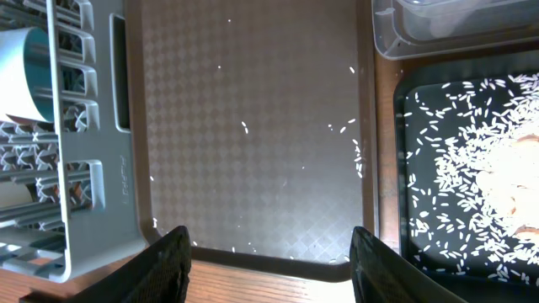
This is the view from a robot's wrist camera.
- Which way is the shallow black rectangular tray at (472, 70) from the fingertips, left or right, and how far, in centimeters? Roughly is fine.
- That's 17 cm to the right.
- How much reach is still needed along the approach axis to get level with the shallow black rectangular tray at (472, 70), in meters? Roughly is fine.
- That'd be 0.16 m.
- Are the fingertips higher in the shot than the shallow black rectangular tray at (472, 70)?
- No.
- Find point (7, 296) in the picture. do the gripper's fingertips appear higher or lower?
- In the picture, the gripper's fingertips appear higher than point (7, 296).
